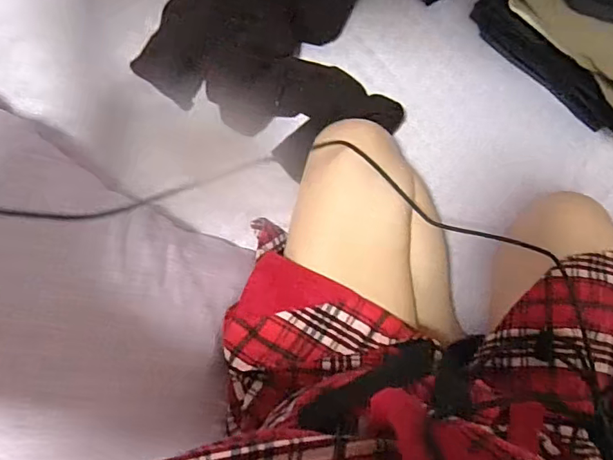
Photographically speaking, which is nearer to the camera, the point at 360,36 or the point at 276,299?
the point at 276,299

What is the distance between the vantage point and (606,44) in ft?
1.618

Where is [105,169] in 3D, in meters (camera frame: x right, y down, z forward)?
(-0.245, -0.077, 0.658)

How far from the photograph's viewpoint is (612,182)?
66.2 centimetres

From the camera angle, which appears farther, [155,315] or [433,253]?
[433,253]

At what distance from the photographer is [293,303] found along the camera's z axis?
0.568 meters

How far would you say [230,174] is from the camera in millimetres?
670

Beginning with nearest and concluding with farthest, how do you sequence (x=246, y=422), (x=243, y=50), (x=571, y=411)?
(x=571, y=411) < (x=246, y=422) < (x=243, y=50)

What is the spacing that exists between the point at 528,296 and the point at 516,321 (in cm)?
3.2

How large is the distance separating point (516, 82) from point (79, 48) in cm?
57.9

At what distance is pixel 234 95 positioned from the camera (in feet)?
2.180

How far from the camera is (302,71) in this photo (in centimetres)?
66.6

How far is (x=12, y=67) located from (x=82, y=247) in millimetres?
317

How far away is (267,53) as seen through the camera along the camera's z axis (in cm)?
66.2

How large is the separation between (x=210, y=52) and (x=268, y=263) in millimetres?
284

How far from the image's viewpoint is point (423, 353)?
546mm

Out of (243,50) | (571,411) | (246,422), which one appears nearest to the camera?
(571,411)

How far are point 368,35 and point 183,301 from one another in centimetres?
41.3

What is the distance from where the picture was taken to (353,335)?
555 millimetres

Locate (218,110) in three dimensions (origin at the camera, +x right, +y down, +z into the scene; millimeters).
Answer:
(-111, -155, 665)

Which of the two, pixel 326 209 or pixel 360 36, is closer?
pixel 326 209

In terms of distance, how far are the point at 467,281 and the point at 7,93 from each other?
24.88 inches

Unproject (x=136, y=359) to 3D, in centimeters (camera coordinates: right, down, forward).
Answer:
(-15.7, 12.0, 51.0)
